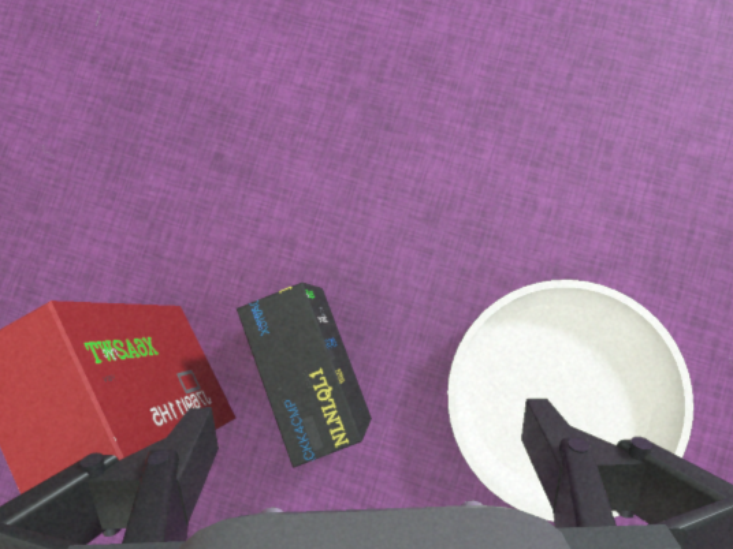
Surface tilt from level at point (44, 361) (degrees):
0°
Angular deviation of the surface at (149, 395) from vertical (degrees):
0°
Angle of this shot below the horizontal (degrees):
82°
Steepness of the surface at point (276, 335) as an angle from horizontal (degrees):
0°
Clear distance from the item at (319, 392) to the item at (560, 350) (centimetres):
3.1 centimetres
